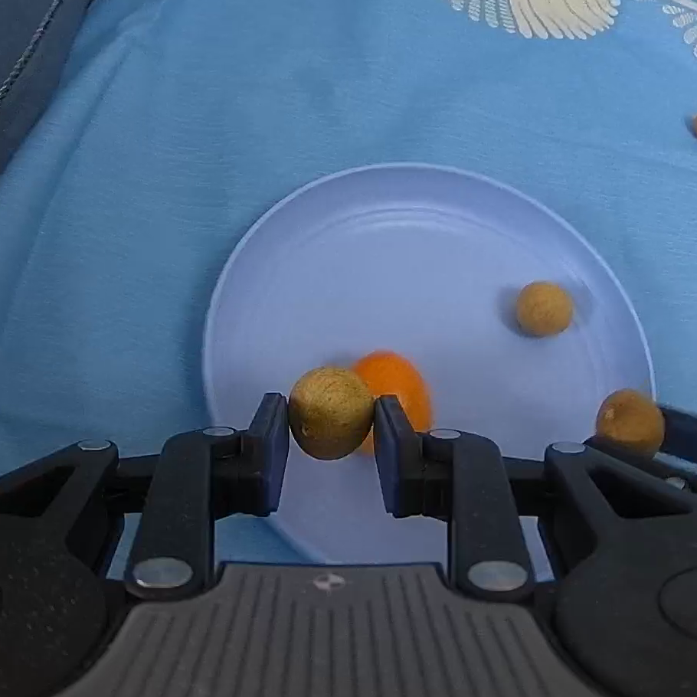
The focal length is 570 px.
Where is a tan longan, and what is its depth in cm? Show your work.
Pixel: (542, 307)
Edges: (544, 281), (544, 337)
Span in the image = 337 - 281 = 56 px
Actual span ≈ 2.5 cm
Distance from the camera = focal length · actual span / span in the image = 570 · 2.5 / 56 = 25.4 cm
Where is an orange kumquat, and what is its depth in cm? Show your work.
Pixel: (396, 379)
Edges: (364, 356), (431, 411)
Span in the image = √((431 - 364)² + (411 - 356)²) = 87 px
Actual span ≈ 3.3 cm
Distance from the camera = focal length · actual span / span in the image = 570 · 3.3 / 87 = 21.6 cm
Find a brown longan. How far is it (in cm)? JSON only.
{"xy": [332, 423], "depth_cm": 13.7}
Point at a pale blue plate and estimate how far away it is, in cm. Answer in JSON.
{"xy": [411, 217], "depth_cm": 26.9}
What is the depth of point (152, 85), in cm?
29.4
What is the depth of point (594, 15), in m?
0.420
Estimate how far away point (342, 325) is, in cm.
23.9
